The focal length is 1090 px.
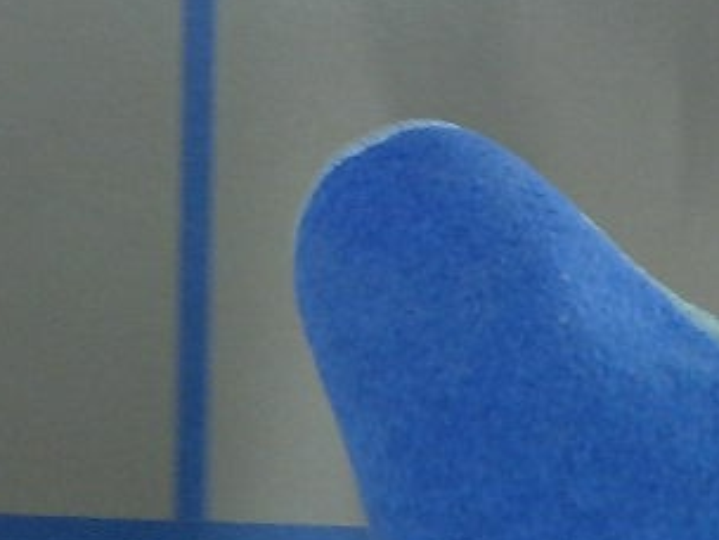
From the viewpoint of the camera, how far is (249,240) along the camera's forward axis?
354 millimetres

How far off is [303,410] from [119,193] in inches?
3.64

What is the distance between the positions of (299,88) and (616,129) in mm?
102

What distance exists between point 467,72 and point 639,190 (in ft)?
0.217

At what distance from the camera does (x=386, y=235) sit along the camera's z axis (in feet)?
0.707

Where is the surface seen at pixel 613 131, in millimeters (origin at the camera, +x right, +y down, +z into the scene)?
(81, -44, 344)

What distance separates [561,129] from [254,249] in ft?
0.348

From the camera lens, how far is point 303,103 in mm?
350

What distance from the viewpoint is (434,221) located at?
8.35 inches

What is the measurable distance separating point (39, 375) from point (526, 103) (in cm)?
18.1

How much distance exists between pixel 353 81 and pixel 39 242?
0.116m

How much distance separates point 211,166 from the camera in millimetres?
354

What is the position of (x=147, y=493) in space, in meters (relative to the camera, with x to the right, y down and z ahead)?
(-0.068, 0.072, 0.362)

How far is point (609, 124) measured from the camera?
1.127ft

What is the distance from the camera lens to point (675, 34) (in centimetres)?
34.1

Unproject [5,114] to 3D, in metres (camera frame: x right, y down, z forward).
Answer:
(-0.116, -0.051, 0.358)

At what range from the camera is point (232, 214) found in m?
0.354

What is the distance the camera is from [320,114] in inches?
13.79
